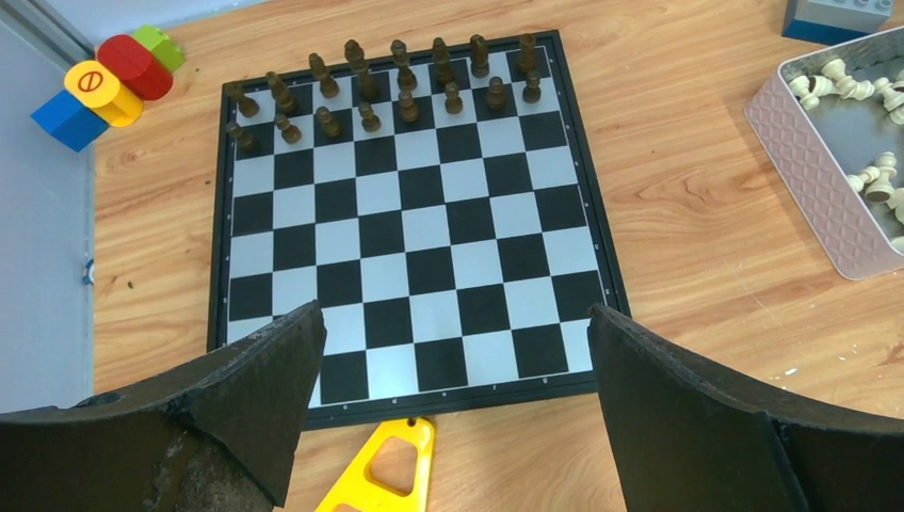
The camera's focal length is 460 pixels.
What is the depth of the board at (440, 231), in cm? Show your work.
Real size ~ 31.3 cm
Edges: (212, 265), (602, 207)
Apparent size = sqrt((602 - 212)**2 + (265 - 207)**2) = 394 px
Distance from the camera = focal length * real size / apparent size = 460 * 31.3 / 394 = 36.5 cm
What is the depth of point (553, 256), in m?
0.35
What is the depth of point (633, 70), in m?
0.42
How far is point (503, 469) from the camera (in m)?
0.32
